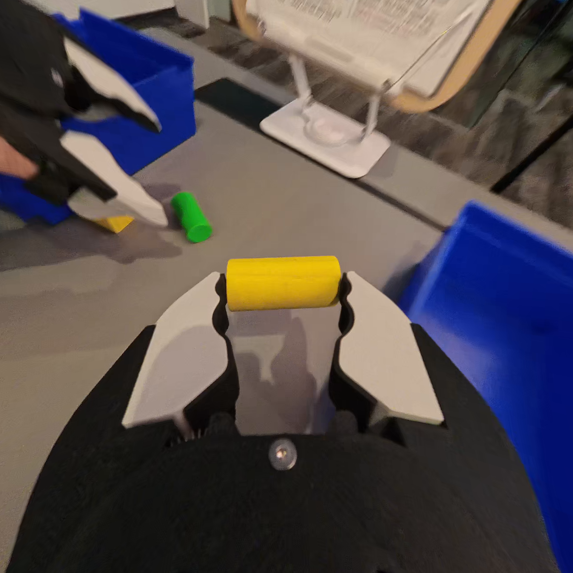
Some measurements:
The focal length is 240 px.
> Which of the surface at (242, 39) and the surface at (206, 374) is at the greater distance from the camera?
surface at (242, 39)
> Range to the surface at (26, 12)? Use inches. Just the number.
5.8
> Which one's nearer, the surface at (66, 149) or the surface at (26, 366)?
surface at (66, 149)
> How far from the surface at (233, 176) is the surface at (26, 366)? Use inches. Just the number.
13.3
> Measure the straight-line distance from the surface at (206, 374) to the surface at (242, 39). Use inches. Just the number.
139.3
> I'd like the distance from the camera to the surface at (233, 176). Use inches. Just the number.
15.2
> Compute the norm of the vector from the surface at (323, 31) to the surface at (66, 149). Use inches. Just the number.
13.4
> i need the depth for the surface at (323, 31)
Use inches. Just the number.
12.1
